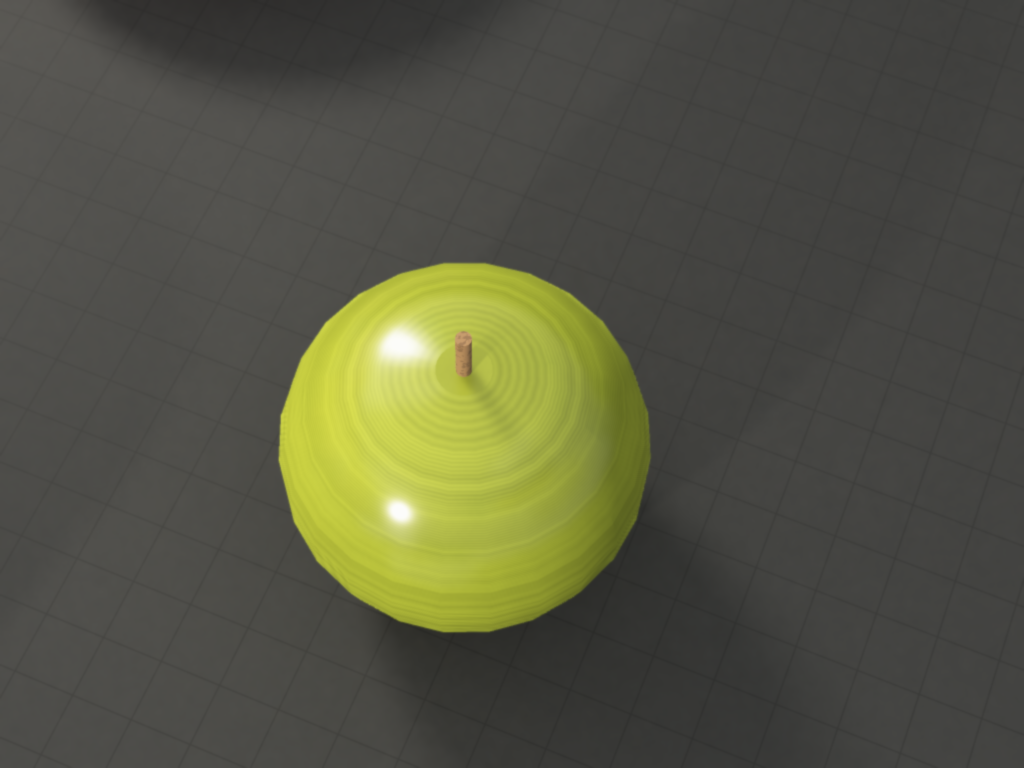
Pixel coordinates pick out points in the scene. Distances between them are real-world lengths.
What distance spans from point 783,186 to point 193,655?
146 millimetres

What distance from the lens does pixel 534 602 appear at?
0.951 ft

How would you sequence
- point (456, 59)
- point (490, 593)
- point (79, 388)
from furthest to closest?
point (456, 59)
point (79, 388)
point (490, 593)

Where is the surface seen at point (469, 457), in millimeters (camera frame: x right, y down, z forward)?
(-6, 11, 275)

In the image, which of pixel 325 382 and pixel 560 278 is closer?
pixel 325 382

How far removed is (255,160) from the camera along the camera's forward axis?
14.28 inches

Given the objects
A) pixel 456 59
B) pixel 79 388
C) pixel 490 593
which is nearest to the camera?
pixel 490 593

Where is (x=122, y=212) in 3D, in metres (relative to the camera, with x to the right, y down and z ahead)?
(-0.076, -0.033, 0.357)

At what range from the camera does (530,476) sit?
27.7 cm

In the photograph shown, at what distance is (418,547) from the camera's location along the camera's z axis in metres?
0.279

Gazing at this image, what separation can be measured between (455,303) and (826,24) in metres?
0.134

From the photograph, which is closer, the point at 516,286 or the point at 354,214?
the point at 516,286

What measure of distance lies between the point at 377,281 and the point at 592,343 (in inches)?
2.87

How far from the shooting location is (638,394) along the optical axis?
29.6 cm

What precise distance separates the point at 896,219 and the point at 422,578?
13.3 cm

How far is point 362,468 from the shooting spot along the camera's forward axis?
27.9cm

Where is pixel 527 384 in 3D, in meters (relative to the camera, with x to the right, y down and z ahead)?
(0.002, 0.000, 0.280)

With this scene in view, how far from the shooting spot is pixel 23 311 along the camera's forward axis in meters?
0.347

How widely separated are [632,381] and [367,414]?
0.045 metres

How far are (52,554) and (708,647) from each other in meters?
0.117

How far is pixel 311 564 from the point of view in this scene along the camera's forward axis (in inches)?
12.80

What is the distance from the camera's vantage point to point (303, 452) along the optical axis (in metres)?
0.288
